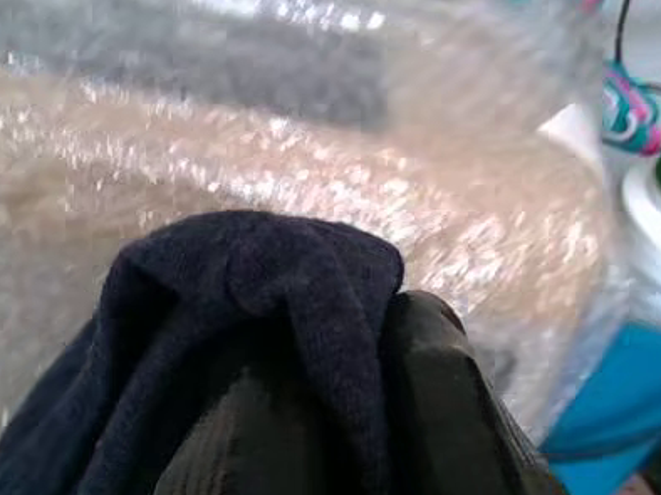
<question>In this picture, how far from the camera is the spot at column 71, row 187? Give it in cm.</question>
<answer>~22.7 cm</answer>
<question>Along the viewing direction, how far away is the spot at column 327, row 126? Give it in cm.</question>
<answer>~23.9 cm</answer>
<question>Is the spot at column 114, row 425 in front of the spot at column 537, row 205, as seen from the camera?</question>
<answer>Yes</answer>
